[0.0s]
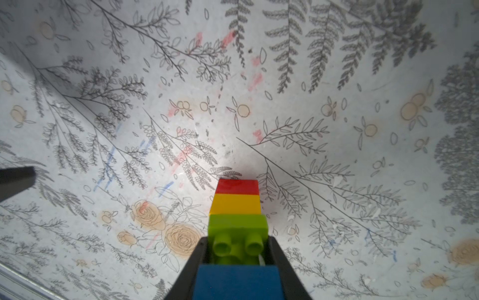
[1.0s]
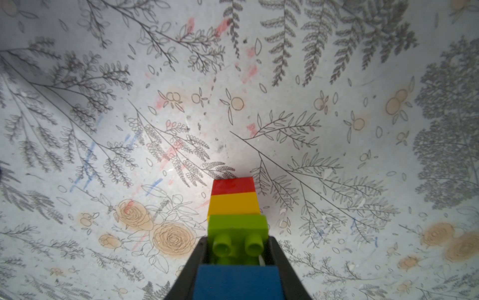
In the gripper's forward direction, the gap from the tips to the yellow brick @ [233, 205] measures 0.017 m.
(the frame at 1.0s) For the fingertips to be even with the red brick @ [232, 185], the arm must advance 0.037 m.
